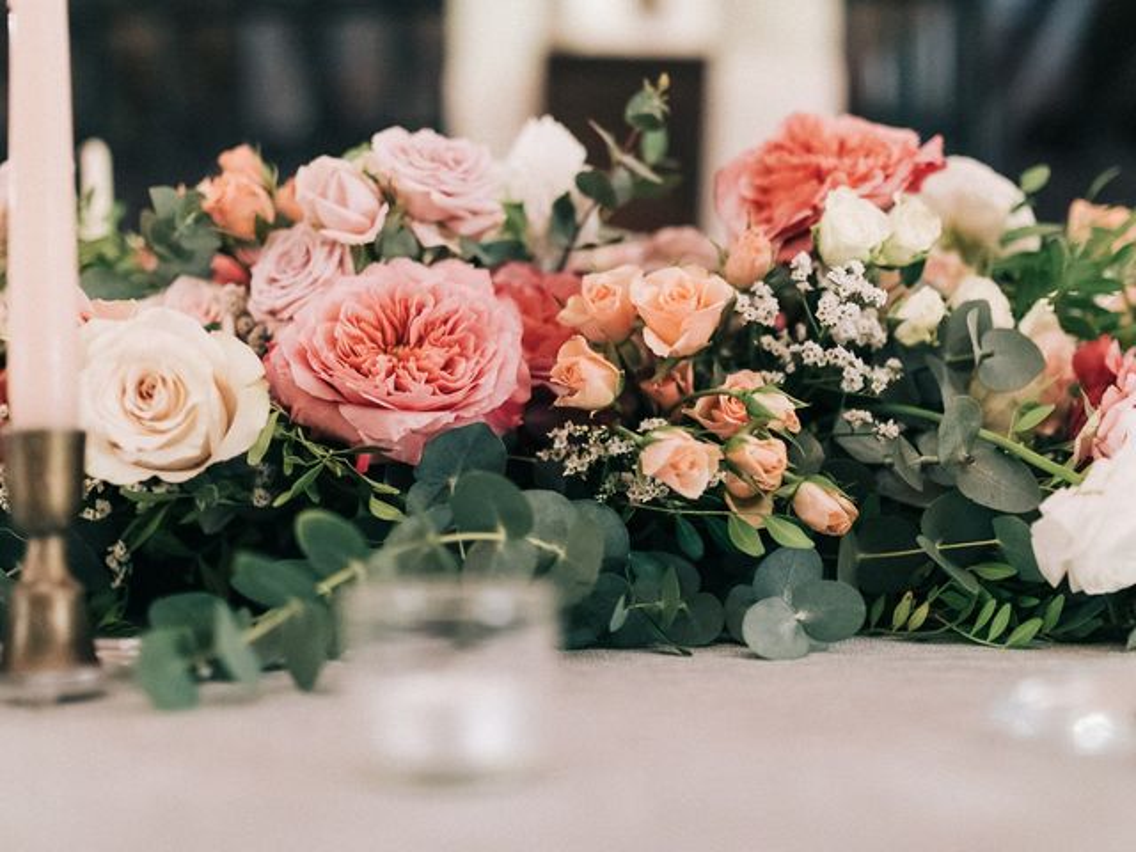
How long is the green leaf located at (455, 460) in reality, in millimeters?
40
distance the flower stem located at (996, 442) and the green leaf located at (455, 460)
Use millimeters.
217
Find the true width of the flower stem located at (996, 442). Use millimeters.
4
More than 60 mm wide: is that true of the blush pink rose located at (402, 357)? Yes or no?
Yes.
